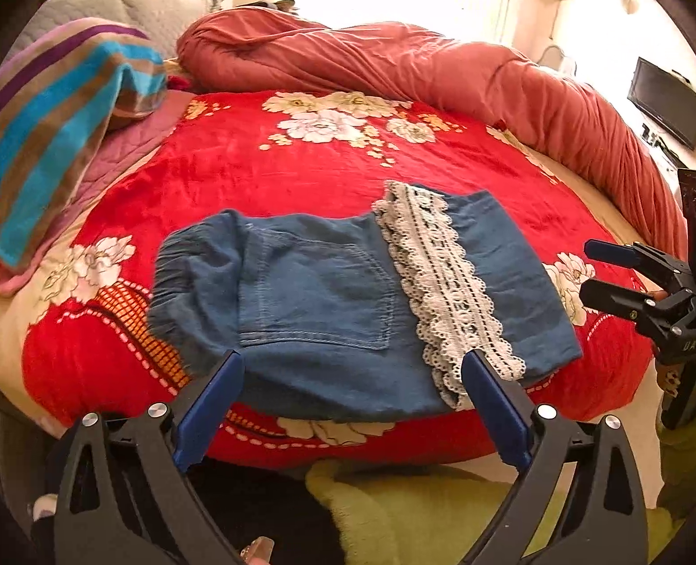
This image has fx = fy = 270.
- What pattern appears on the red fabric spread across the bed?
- The red fabric bears a pattern of large, pale flowers with smaller golden accents.
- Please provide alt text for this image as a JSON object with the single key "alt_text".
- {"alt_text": "A folded blue garment with lace trim lies on a bed, with gripper jaws in the foreground."}
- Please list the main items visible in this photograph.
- The photograph shows a folded denim garment, a bed with colourful bedding, a striped textile, a wall-mounted screen and parts of grippers.
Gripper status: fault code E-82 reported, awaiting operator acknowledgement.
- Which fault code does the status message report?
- The status message reports fault code E-82.
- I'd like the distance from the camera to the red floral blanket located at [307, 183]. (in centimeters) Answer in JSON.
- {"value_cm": 31.5}
